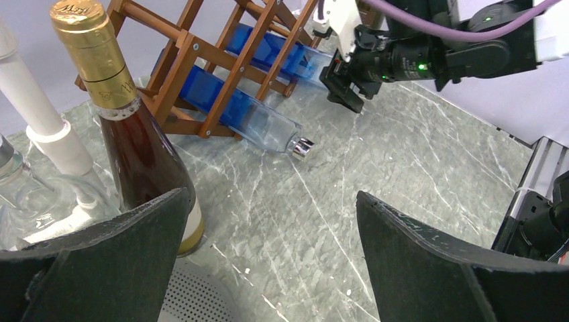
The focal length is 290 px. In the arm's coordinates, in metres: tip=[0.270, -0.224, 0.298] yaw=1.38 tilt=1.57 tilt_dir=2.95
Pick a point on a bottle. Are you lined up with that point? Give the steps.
Bottle: at (147, 164)
Spot straight below the gripper: (256, 316)
Error right in the picture ~ -0.107 m
Error up in the picture ~ 0.077 m
Picture right, in the arm's axes = (cos(yaw), sin(yaw)) = (cos(1.38), sin(1.38)) = (0.190, 0.982)
Picture up, in the arm's axes = (-sin(yaw), cos(yaw)) = (-0.982, 0.190)
Move = error right * picture right + error up * picture up = -0.107 * (0.190, 0.982) + 0.077 * (-0.982, 0.190) = (-0.096, -0.090) m
Goal = tip + move = (0.270, -0.224) + (-0.096, -0.090) = (0.174, -0.314) m
Distance to move = sqrt((-0.096)**2 + (-0.090)**2) = 0.132 m
Lined up (within 0.02 m)? 0.132 >= 0.02, so no
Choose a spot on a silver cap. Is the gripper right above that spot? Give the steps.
Silver cap: at (304, 144)
Spot straight below the gripper: (256, 316)
Error right in the picture ~ 0.055 m
Error up in the picture ~ 0.217 m
Picture right, in the arm's axes = (cos(yaw), sin(yaw)) = (cos(1.38), sin(1.38)) = (0.190, 0.982)
Picture up, in the arm's axes = (-sin(yaw), cos(yaw)) = (-0.982, 0.190)
Move = error right * picture right + error up * picture up = 0.055 * (0.190, 0.982) + 0.217 * (-0.982, 0.190) = (-0.203, 0.095) m
Goal = tip + move = (0.270, -0.224) + (-0.203, 0.095) = (0.067, -0.129) m
Distance to move = sqrt((-0.203)**2 + 0.095**2) = 0.224 m
Lined up (within 0.02 m)? 0.224 >= 0.02, so no
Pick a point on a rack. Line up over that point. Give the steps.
Rack: at (188, 47)
Spot straight below the gripper: (256, 316)
Error right in the picture ~ -0.094 m
Error up in the picture ~ 0.209 m
Picture right, in the arm's axes = (cos(yaw), sin(yaw)) = (cos(1.38), sin(1.38)) = (0.190, 0.982)
Picture up, in the arm's axes = (-sin(yaw), cos(yaw)) = (-0.982, 0.190)
Move = error right * picture right + error up * picture up = -0.094 * (0.190, 0.982) + 0.209 * (-0.982, 0.190) = (-0.223, -0.053) m
Goal = tip + move = (0.270, -0.224) + (-0.223, -0.053) = (0.047, -0.277) m
Distance to move = sqrt((-0.223)**2 + (-0.053)**2) = 0.229 m
Lined up before the move (within 0.02 m)? 0.229 >= 0.02, so no
